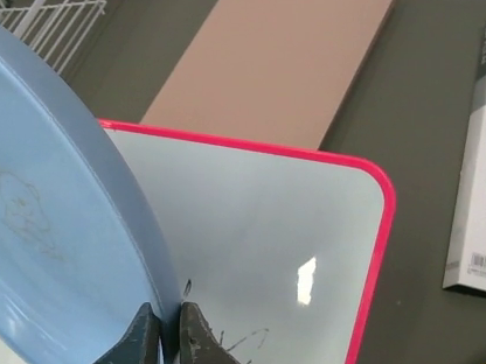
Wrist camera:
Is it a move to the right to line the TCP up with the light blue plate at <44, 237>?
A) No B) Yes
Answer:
A) No
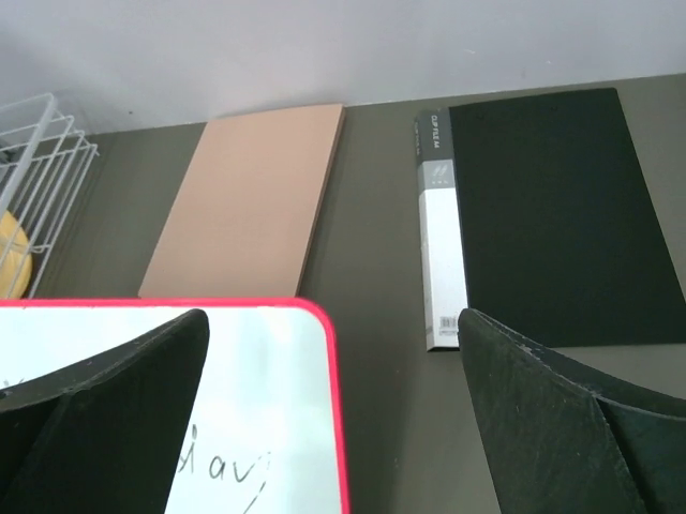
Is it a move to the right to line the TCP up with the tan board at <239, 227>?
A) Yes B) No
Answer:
B) No
